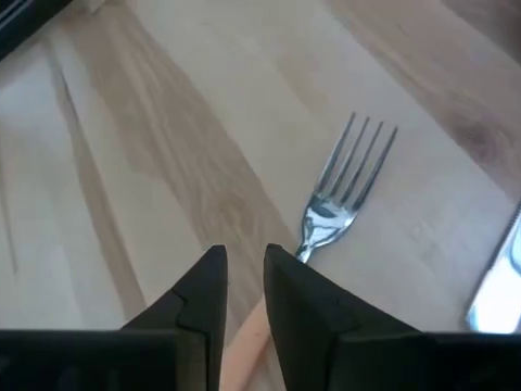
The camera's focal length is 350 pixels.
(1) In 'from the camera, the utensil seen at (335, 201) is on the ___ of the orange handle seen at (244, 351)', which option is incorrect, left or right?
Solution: Left
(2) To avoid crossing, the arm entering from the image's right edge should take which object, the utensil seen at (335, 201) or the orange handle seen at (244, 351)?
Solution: The utensil
